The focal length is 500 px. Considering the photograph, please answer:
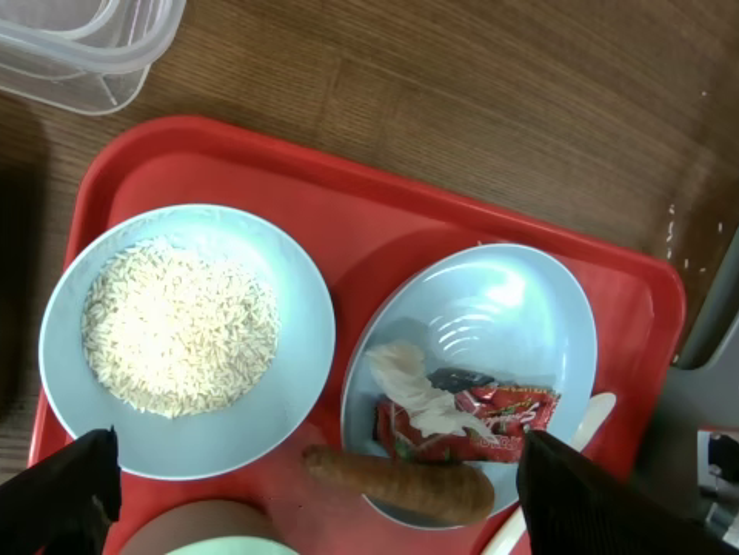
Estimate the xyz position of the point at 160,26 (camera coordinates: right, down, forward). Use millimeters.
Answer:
(-52, -62, 119)

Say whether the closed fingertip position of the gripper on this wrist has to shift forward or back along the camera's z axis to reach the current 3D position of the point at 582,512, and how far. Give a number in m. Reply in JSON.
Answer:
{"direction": "back", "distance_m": 0.019}

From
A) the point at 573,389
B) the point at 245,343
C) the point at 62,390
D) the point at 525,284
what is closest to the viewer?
the point at 62,390

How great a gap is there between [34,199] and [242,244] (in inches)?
3.63

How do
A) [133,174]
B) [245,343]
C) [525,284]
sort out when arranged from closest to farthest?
[133,174]
[245,343]
[525,284]

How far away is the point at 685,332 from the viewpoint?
16.30 inches

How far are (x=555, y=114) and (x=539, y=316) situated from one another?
4.97 inches

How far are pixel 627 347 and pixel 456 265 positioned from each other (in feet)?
0.589

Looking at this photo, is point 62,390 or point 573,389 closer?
point 62,390

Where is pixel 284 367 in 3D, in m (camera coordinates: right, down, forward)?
(-0.043, 0.045, 0.248)

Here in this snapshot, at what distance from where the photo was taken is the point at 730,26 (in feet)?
1.189

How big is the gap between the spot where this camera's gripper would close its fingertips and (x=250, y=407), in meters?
0.161

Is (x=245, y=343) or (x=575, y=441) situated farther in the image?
(x=575, y=441)

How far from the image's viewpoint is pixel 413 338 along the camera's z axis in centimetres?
29.6

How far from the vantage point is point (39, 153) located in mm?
200

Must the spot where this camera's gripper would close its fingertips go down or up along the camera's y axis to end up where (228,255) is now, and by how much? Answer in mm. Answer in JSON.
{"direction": "up", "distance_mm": 45}

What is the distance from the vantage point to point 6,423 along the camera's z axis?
0.217 metres

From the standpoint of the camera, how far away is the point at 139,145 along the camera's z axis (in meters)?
0.206

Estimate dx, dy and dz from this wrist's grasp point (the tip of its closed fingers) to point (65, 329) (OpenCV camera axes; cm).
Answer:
(-11.4, -1.3, 9.9)

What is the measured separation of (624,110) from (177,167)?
284 mm

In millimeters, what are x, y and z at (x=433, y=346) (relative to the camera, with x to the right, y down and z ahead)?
(38, 41, 305)

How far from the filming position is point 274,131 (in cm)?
24.3

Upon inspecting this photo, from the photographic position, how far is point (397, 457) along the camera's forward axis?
28.7cm

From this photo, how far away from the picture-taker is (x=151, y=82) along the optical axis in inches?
8.44

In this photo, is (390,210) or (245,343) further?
(390,210)

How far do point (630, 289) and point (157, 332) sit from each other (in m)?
0.322

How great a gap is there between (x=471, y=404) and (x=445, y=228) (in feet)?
0.362
